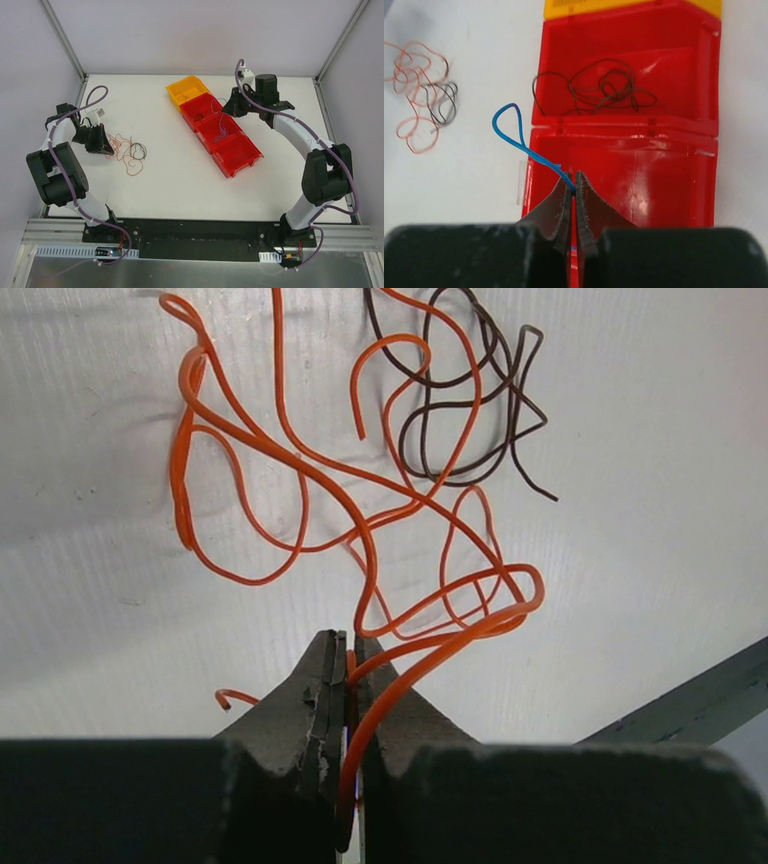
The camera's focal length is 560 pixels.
Question: The point at (218, 475) is how far from the camera?
(1) 25.5 inches
(2) 13.1 inches
(3) 49.5 inches
(4) 6.8 inches
Answer: 4

Question: Quick one: depth of the point at (680, 377)?
(1) 10.6 inches
(2) 32.7 inches
(3) 18.6 inches
Answer: 1

Question: Give the depth of the point at (33, 441) relative to the camera.
(1) 0.9 inches
(2) 3.0 inches
(3) 5.5 inches
(4) 1.6 inches
Answer: 3

Question: Calculate the distance from the point at (513, 738) to the point at (280, 288).
(1) 3.5 inches
(2) 20.7 inches
(3) 6.3 inches
(4) 11.4 inches
Answer: 4

Question: how far is the point at (563, 510) from the point at (586, 600) in real life
(1) 1.7 inches
(2) 1.0 inches
(3) 2.9 inches
Answer: 3

Question: Is the point at (280, 288) farther from the camera than the point at (563, 510)?
(1) Yes
(2) No
Answer: 2

Question: The point at (680, 377) is how far from the point at (33, 441)?
(1) 17.7 inches
(2) 10.7 inches
Answer: 2

Question: What's the depth of the point at (513, 738) in this frame?
(1) 9.7 inches
(2) 13.9 inches
Answer: 2

